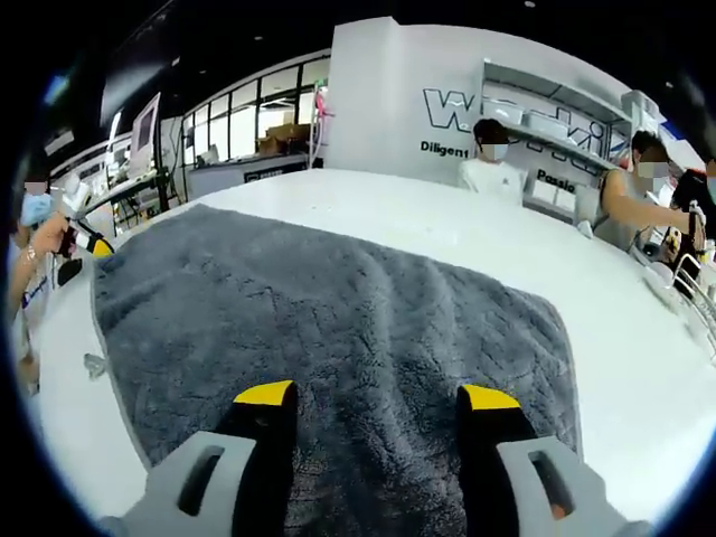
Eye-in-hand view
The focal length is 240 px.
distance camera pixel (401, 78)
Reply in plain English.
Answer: From the viewpoint of this photo, pixel (401, 78) is 6.0 feet away.
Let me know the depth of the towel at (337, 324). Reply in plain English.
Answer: Measured from the camera, the towel at (337, 324) is 0.6 feet away.
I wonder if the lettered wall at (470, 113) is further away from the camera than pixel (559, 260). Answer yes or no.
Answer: yes
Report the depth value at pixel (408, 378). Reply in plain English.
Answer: Pixel (408, 378) lies at roughly 0.4 feet from the camera.
